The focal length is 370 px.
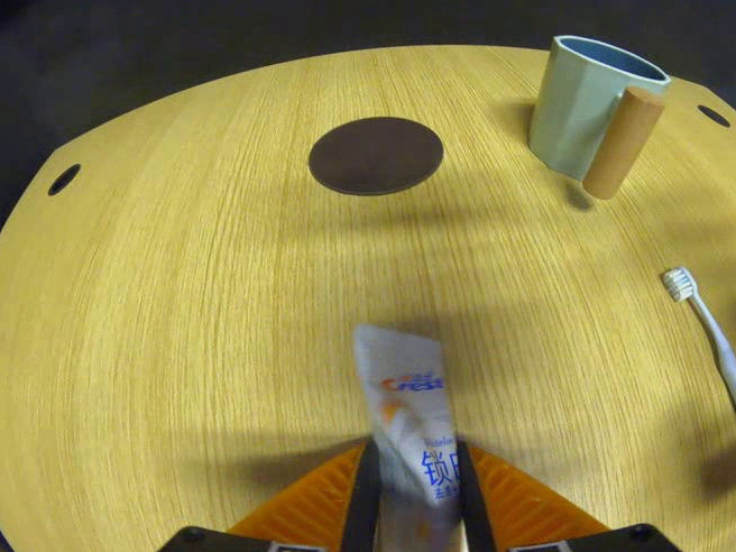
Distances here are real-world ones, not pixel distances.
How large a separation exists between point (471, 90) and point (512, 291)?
0.238 metres

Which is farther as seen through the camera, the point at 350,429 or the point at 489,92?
the point at 489,92

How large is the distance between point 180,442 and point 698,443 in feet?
1.007

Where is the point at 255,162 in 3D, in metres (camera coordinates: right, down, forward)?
(-0.092, -0.104, 0.267)

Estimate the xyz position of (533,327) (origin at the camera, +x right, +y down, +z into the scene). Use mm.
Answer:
(87, 30, 173)

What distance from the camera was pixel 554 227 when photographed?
20.3 centimetres

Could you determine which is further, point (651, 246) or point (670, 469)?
point (651, 246)

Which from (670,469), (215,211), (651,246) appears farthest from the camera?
(215,211)

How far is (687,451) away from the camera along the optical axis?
0.120 meters

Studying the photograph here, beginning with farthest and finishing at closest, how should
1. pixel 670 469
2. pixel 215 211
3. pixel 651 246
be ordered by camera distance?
1. pixel 215 211
2. pixel 651 246
3. pixel 670 469

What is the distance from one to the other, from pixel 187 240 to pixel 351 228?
12.0 centimetres

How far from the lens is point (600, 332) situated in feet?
0.545

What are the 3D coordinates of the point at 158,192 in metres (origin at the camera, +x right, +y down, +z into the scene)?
(-0.186, -0.086, 0.271)

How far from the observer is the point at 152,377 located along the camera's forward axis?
0.186m

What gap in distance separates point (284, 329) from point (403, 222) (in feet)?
0.327

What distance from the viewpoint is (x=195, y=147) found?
0.972 feet

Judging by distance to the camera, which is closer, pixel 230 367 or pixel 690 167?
pixel 230 367

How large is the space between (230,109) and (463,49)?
0.281 meters

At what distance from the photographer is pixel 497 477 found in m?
0.109

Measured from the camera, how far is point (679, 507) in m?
0.103

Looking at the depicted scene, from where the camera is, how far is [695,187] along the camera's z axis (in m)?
0.213

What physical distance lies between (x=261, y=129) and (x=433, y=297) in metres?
0.234

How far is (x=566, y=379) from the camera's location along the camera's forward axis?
0.156 metres
